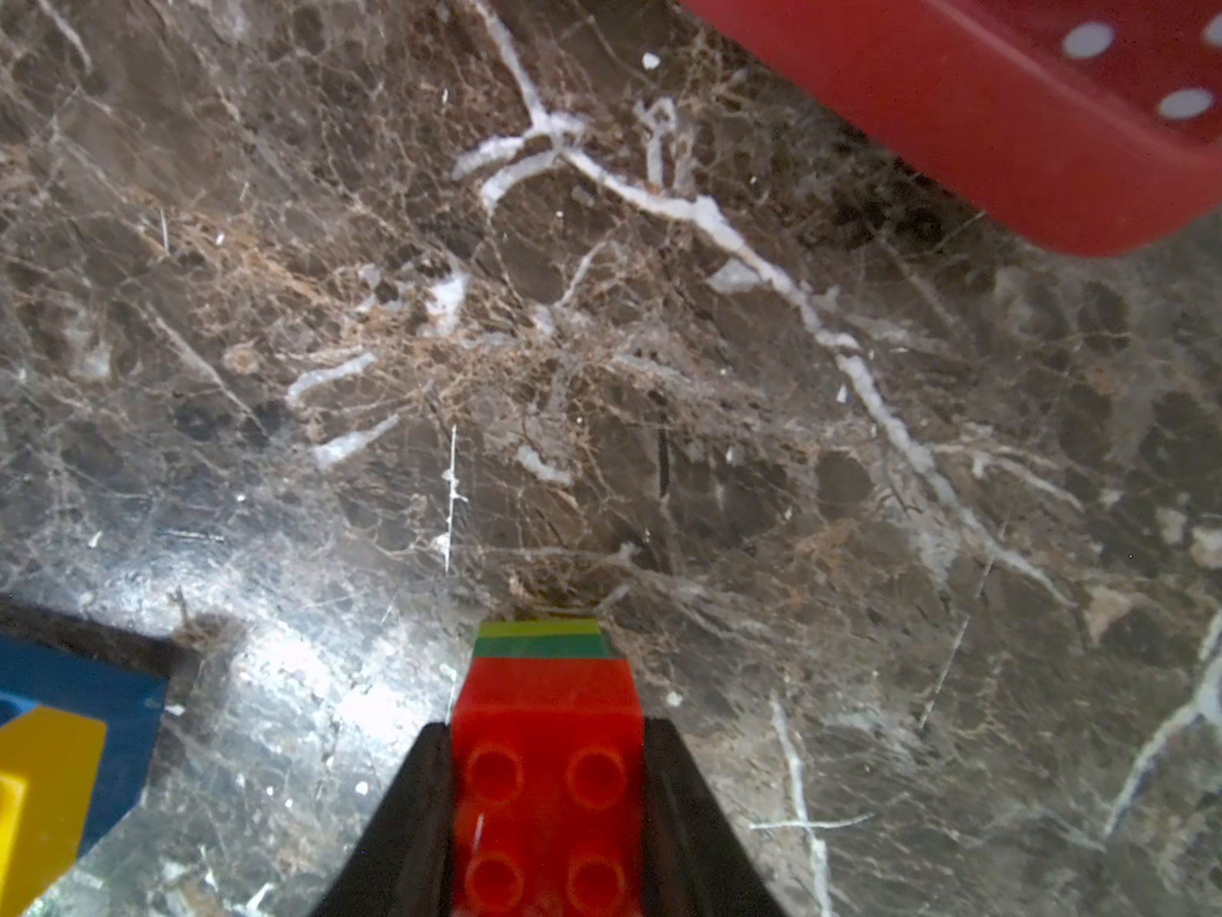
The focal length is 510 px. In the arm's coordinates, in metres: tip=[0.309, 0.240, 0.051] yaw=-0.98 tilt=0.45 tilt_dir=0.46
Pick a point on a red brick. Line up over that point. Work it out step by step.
Red brick: pixel (547, 761)
Where the gripper would land: (552, 749)
Gap right in the image ≈ -0.002 m
Gap up in the image ≈ 0.005 m (as if seen from straight overhead; perspective puts the point's pixel below the landing spot)
Image right, in the arm's axes = (cos(yaw), sin(yaw)) = (cos(-0.98), sin(-0.98)) = (0.557, -0.830)
Image up, in the arm's axes = (-sin(yaw), cos(yaw)) = (0.830, 0.557)
Move = gap right · image right + gap up · image up = -0.002 · (0.557, -0.830) + 0.005 · (0.830, 0.557) = (0.003, 0.004) m
New position = tip + move = (0.309, 0.240) + (0.003, 0.004) = (0.312, 0.244) m
Distance to move = √(0.003² + 0.004²) = 0.005 m
Already lined up (within 0.02 m)? 0.005 < 0.02, so yes
